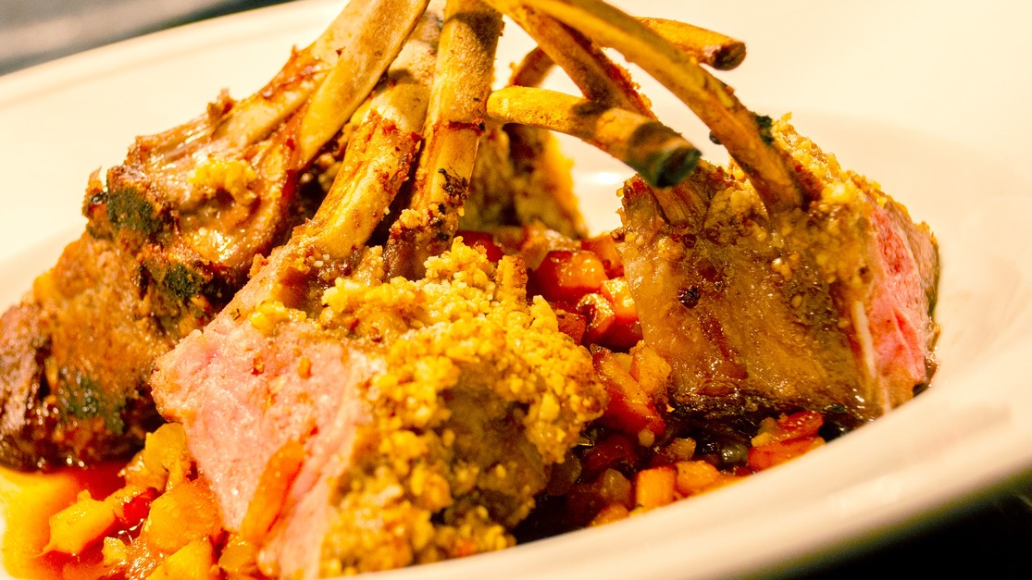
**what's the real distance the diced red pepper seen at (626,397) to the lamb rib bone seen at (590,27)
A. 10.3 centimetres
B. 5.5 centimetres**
B

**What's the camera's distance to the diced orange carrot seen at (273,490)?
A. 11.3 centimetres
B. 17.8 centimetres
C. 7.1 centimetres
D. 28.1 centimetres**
B

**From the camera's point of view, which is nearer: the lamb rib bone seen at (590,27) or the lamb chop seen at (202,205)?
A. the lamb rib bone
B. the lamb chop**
A

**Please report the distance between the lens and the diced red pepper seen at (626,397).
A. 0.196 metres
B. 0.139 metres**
A

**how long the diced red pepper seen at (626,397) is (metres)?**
0.015 metres

